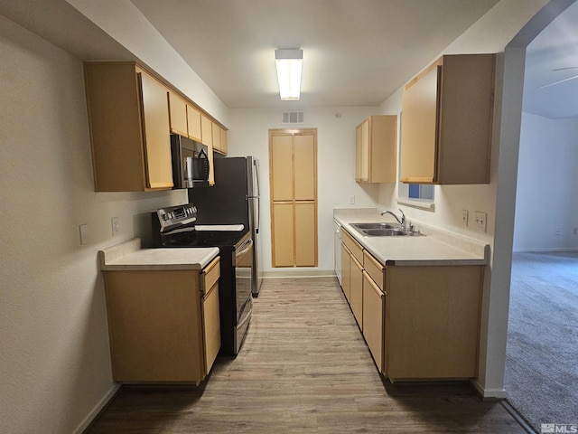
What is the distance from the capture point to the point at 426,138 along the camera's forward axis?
2086 millimetres

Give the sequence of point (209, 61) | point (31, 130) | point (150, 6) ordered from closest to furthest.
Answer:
1. point (31, 130)
2. point (150, 6)
3. point (209, 61)

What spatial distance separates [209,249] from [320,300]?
186cm

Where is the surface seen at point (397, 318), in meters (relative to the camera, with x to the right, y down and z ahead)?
(0.73, 0.69, 2.07)

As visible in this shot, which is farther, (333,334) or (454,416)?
(333,334)

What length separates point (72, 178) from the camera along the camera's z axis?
178 centimetres

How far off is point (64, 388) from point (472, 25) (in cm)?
340

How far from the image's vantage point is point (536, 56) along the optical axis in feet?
9.94

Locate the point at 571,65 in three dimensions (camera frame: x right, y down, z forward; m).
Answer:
(2.95, -1.58, 3.20)

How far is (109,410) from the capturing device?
1.98 meters

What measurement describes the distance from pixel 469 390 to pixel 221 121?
371 cm

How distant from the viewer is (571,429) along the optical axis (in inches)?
68.1

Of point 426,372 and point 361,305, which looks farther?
point 361,305

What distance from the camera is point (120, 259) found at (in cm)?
210

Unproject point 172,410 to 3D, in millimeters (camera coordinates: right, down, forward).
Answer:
(-756, 1246, 1979)

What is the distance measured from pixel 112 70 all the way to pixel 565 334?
4207mm

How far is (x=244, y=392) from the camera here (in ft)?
7.00

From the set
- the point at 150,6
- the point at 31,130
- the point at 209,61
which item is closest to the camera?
the point at 31,130

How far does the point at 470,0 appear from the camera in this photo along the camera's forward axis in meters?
1.81

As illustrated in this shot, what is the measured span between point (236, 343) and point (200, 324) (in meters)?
0.61

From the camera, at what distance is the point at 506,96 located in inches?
71.9

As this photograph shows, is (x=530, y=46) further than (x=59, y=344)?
Yes

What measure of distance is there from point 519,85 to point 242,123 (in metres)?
3.41
